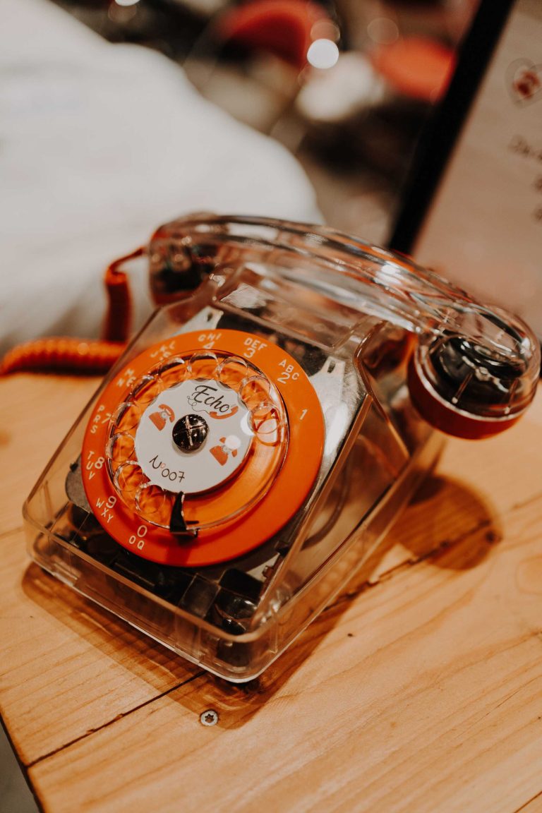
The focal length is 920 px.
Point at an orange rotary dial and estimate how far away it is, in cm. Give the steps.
Pixel: (202, 447)
Opposite edges: (103, 527), (300, 368)
Span in the image = sqrt((300 - 103)^2 + (527 - 368)^2) = 253 px
Real span ≈ 10.7 cm
Depth = focal length * real span / span in the image = 920 * 10.7 / 253 = 38.9 cm
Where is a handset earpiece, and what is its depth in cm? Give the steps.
Pixel: (475, 379)
Opposite edges: (413, 401), (536, 356)
Span in the image = sqrt((536 - 413)^2 + (401 - 356)^2) = 131 px
Real span ≈ 6.0 cm
Depth = focal length * real span / span in the image = 920 * 6.0 / 131 = 42.1 cm
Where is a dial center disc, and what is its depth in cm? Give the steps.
Pixel: (193, 437)
Opposite edges: (146, 476), (240, 399)
Span in the image = sqrt((240 - 146)^2 + (476 - 399)^2) = 122 px
Real span ≈ 5.1 cm
Depth = focal length * real span / span in the image = 920 * 5.1 / 122 = 38.5 cm
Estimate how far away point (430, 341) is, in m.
0.428
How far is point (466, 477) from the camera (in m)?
0.497
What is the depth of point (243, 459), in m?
0.381
